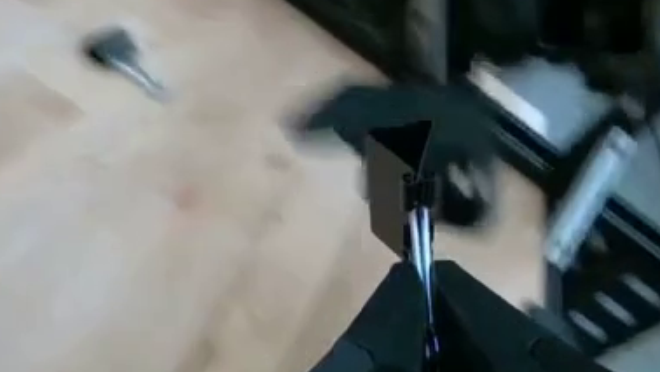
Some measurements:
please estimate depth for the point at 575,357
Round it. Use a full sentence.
The scene depth at the point at 575,357 is 7 cm.
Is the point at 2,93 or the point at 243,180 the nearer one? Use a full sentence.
Of the point at 2,93 and the point at 243,180, the camera is closer to the point at 2,93.
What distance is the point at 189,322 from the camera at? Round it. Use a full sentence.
From the viewpoint of this photo, the point at 189,322 is 31 cm away.
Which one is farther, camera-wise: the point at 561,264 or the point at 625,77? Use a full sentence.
Measured from the camera, the farther of the point at 561,264 and the point at 625,77 is the point at 561,264.
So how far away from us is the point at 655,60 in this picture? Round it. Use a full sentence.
The estimated depth of the point at 655,60 from the camera is 18 cm.
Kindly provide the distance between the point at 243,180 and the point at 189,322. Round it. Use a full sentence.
In the real scene, the point at 243,180 and the point at 189,322 are separated by 12 cm, point to point.
